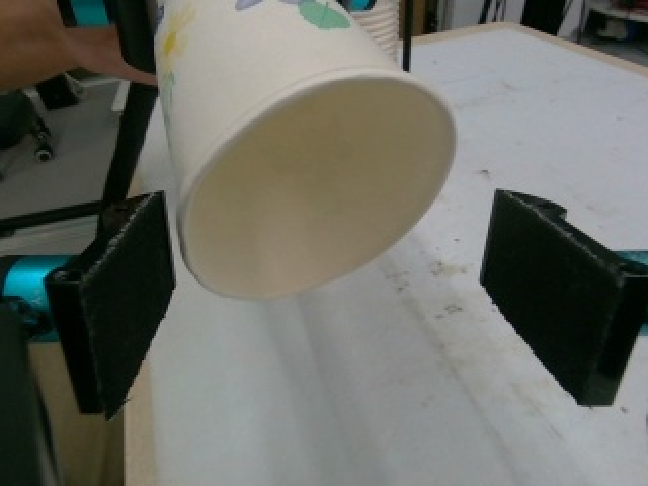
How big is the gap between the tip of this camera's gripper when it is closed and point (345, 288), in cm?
14.9

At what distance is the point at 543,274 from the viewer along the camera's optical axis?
9.2 cm

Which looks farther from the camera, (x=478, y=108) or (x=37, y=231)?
(x=37, y=231)

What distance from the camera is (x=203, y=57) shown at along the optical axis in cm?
9.3

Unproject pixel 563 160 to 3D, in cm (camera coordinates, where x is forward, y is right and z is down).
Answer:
(35.5, 18.6, -6.4)

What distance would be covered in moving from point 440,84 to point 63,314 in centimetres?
48.8

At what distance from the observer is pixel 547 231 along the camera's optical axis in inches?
3.54

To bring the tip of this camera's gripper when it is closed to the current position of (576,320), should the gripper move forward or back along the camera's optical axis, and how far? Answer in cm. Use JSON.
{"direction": "back", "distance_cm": 3.0}

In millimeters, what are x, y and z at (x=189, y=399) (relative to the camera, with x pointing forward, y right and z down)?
(208, -65, 76)

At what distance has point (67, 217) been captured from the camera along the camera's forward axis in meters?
1.51

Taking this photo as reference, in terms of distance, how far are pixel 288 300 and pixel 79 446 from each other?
194 millimetres

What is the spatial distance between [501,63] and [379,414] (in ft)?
1.52

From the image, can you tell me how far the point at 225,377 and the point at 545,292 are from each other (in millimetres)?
167

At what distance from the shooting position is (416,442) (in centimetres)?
18.9

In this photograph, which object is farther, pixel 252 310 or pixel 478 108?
pixel 478 108

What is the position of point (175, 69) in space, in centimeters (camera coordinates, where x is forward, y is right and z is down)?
(9.9, -3.4, -4.0)

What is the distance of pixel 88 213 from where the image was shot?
1.51 metres

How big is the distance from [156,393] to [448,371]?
0.466 ft

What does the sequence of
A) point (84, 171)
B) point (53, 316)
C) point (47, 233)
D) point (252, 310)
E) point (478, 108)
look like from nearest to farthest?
point (53, 316), point (252, 310), point (478, 108), point (47, 233), point (84, 171)

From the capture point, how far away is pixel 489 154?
1.201ft

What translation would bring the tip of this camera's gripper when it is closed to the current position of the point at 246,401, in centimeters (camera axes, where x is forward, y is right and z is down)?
(9.3, -3.8, 6.9)

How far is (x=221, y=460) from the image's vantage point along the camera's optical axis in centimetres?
18.5

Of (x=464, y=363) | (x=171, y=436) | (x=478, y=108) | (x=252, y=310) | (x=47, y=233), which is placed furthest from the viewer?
(x=47, y=233)

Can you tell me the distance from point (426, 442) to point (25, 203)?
1.83 m

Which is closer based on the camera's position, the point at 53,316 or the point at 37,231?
the point at 53,316

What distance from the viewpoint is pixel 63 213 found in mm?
1500

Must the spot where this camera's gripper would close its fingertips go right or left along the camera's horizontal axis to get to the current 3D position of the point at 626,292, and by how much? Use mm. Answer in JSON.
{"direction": "right", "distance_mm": 47}
